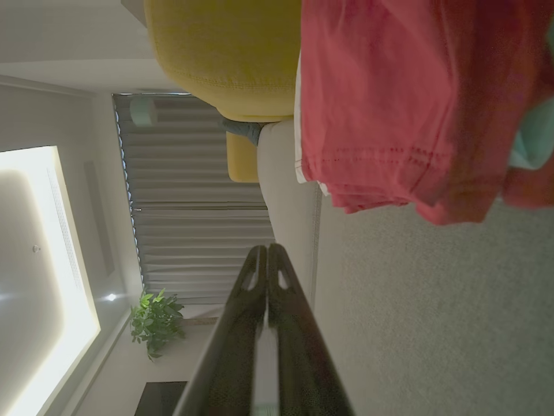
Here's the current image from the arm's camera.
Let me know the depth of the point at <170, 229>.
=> Close to 3.946m.
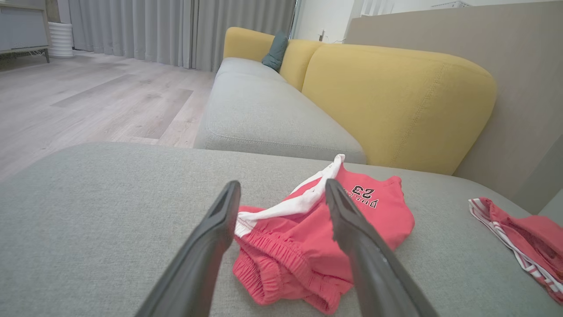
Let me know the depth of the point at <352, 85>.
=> Close to 0.936m.
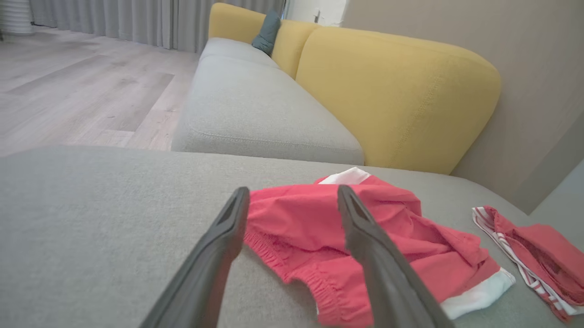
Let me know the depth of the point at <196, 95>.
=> Close to 0.706m.
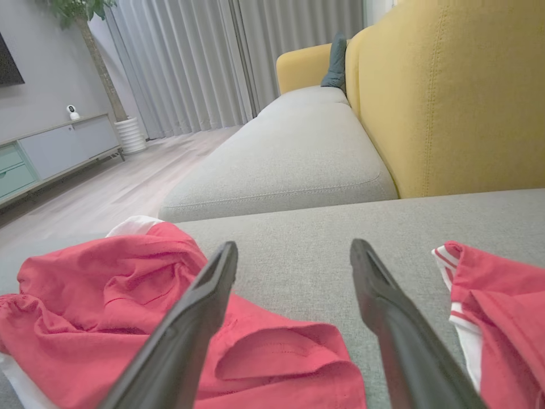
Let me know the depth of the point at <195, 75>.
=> Close to 3.646m.
